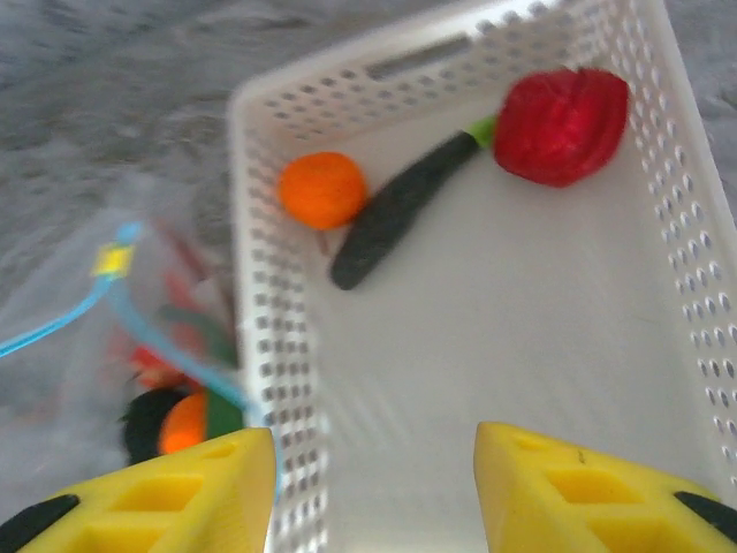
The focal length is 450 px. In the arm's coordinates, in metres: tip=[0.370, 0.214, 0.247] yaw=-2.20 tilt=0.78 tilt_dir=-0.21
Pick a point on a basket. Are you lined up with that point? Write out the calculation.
Basket: at (691, 288)
Where the gripper would land if it went straight down: (500, 410)
Offset right in the image ≈ 0.108 m
Offset up in the image ≈ 0.062 m
Image right, in the arm's axes = (cos(yaw), sin(yaw)) = (cos(-2.20), sin(-2.20)) = (-0.589, -0.808)
Image up, in the arm's axes = (-sin(yaw), cos(yaw)) = (0.808, -0.589)
Move = offset right × image right + offset up × image up = 0.108 × (-0.589, -0.808) + 0.062 × (0.808, -0.589) = (-0.014, -0.124) m
Goal = tip + move = (0.370, 0.214) + (-0.014, -0.124) = (0.356, 0.090) m
Distance to move = √((-0.014)² + (-0.124)²) = 0.125 m
Lined up (within 0.02 m)? 0.125 ≥ 0.02, so no
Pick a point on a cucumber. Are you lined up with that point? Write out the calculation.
Cucumber: at (397, 207)
Where the gripper would land if it went straight down: (500, 410)
Offset right in the image ≈ -0.051 m
Offset up in the image ≈ 0.133 m
Image right, in the arm's axes = (cos(yaw), sin(yaw)) = (cos(-2.20), sin(-2.20)) = (-0.589, -0.808)
Image up, in the arm's axes = (-sin(yaw), cos(yaw)) = (0.808, -0.589)
Move = offset right × image right + offset up × image up = -0.051 × (-0.589, -0.808) + 0.133 × (0.808, -0.589) = (0.138, -0.037) m
Goal = tip + move = (0.370, 0.214) + (0.138, -0.037) = (0.508, 0.177) m
Distance to move = √(0.138² + (-0.037)²) = 0.143 m
Lined up (within 0.02 m)? 0.143 ≥ 0.02, so no
